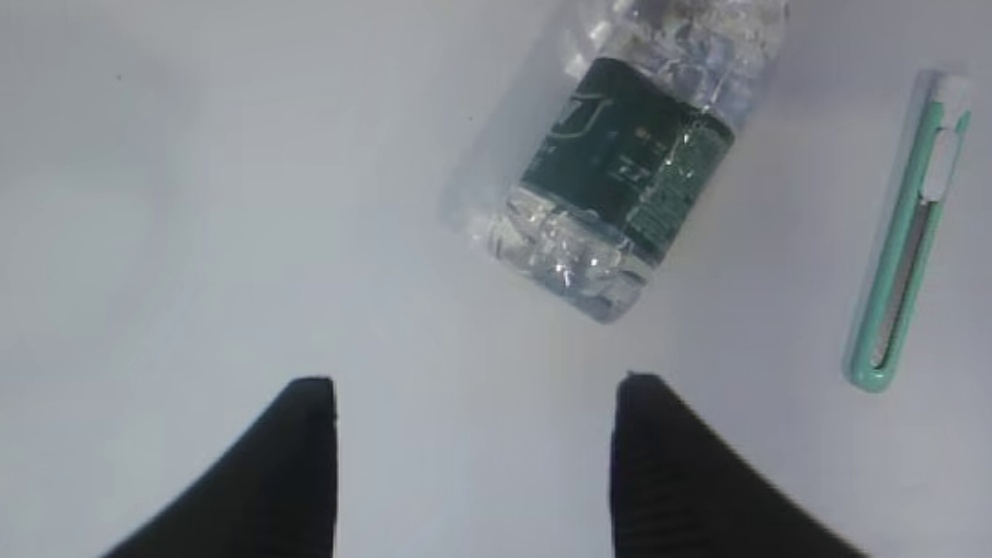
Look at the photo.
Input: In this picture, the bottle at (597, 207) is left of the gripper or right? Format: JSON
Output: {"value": "right"}
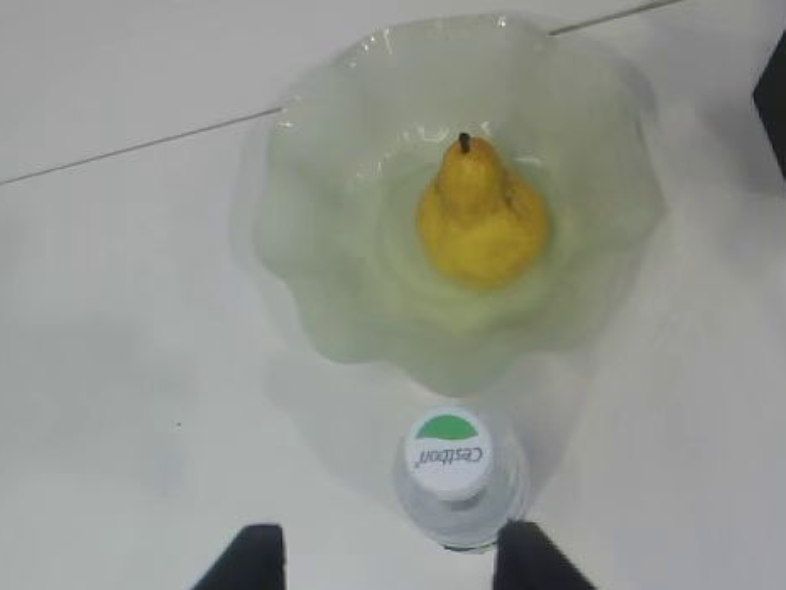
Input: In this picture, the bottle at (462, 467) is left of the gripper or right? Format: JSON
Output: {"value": "right"}
